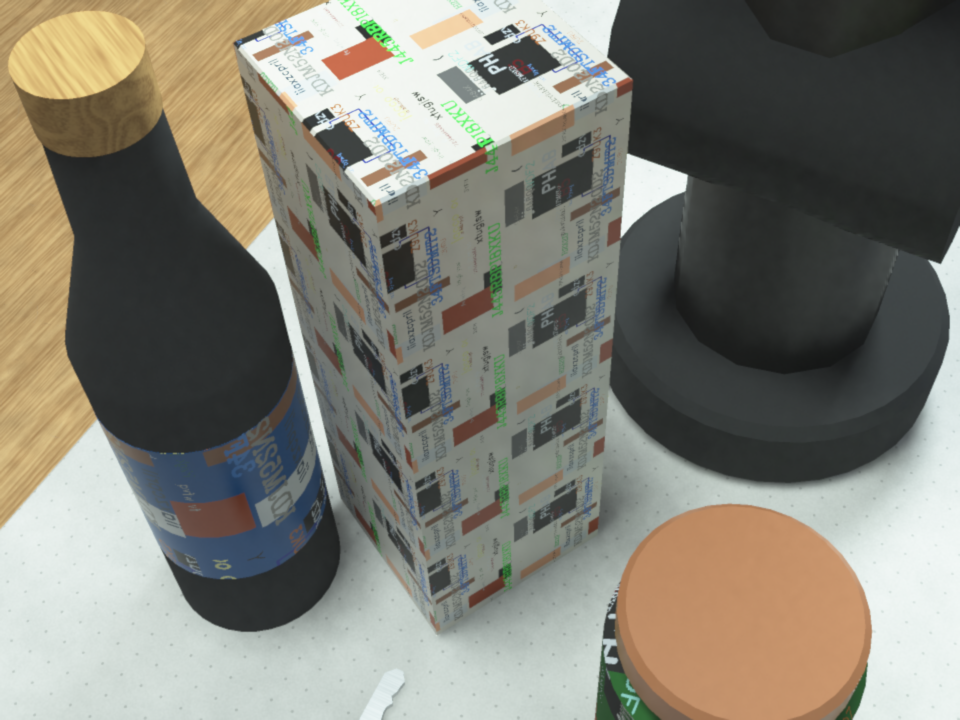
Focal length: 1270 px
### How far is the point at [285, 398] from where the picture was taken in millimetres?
368 mm

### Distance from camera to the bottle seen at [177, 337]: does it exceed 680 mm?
No

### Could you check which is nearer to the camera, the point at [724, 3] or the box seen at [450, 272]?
The box seen at [450, 272]

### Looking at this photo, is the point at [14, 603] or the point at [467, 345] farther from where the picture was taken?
The point at [14, 603]

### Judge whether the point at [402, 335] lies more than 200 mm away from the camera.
Yes

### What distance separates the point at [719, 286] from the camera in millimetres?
443 mm

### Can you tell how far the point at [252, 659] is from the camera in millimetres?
439 mm

